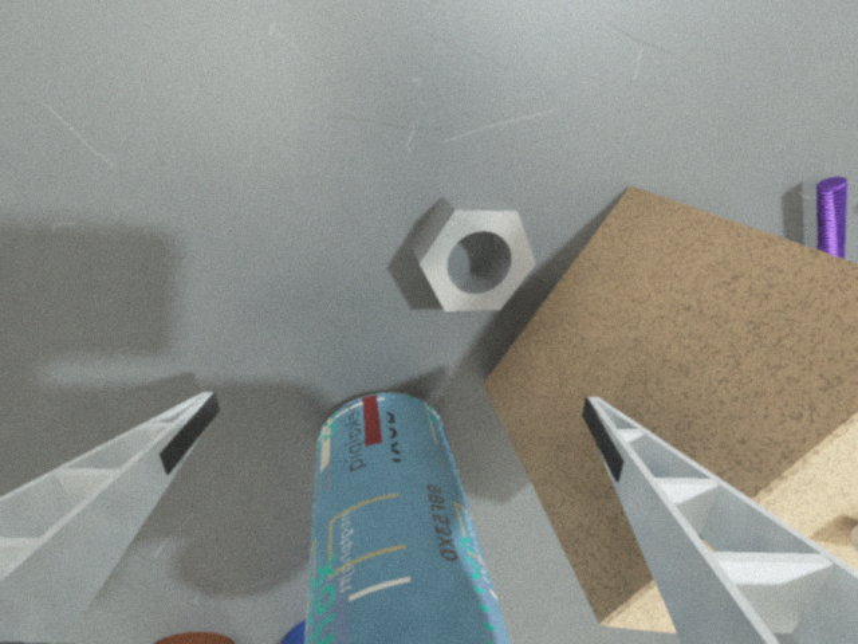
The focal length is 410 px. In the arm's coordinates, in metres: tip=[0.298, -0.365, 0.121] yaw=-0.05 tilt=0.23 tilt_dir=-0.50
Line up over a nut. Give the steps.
Nut: at (499, 264)
Going straight down, the gripper lands at: (383, 320)
Offset right in the picture ≈ 0.039 m
Offset up in the picture ≈ 0.023 m
Picture right, in the arm's axes = (cos(yaw), sin(yaw)) = (cos(-0.05), sin(-0.05)) = (0.999, -0.050)
Picture up, in the arm's axes = (-sin(yaw), cos(yaw)) = (0.050, 0.999)
Move = offset right × picture right + offset up × picture up = 0.039 × (0.999, -0.050) + 0.023 × (0.050, 0.999) = (0.040, 0.021) m
New position = tip + move = (0.298, -0.365) + (0.040, 0.021) = (0.338, -0.344) m
Length of the move = √(0.040² + 0.021²) = 0.045 m
Lined up already (within 0.02 m)? 0.045 ≥ 0.02, so no
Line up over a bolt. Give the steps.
Bolt: at (831, 215)
Going straight down, the gripper lands at: (383, 320)
Offset right in the picture ≈ 0.161 m
Offset up in the picture ≈ 0.034 m
Picture right, in the arm's axes = (cos(yaw), sin(yaw)) = (cos(-0.05), sin(-0.05)) = (0.999, -0.050)
Picture up, in the arm's axes = (-sin(yaw), cos(yaw)) = (0.050, 0.999)
Move = offset right × picture right + offset up × picture up = 0.161 × (0.999, -0.050) + 0.034 × (0.050, 0.999) = (0.163, 0.026) m
New position = tip + move = (0.298, -0.365) + (0.163, 0.026) = (0.461, -0.339) m
Length of the move = √(0.163² + 0.026²) = 0.165 m
Lined up already (within 0.02 m)? 0.165 ≥ 0.02, so no
